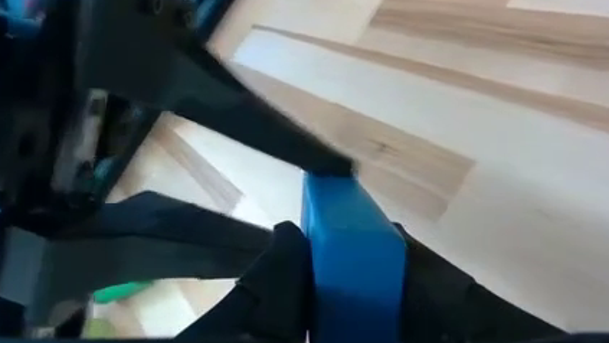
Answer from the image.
**Question:** Order the spot at pixel (340, 62) and the spot at pixel (5, 281) by distance to the camera: which is closest?
**Answer:** The spot at pixel (5, 281).

**Question:** Judge whether the spot at pixel (336, 336) lies more than 2 inches away from the camera. Write 1 for yes and 0 for no.
**Answer:** 1

**Question:** distance camera the spot at pixel (179, 251)
**Answer:** 5.1 inches.

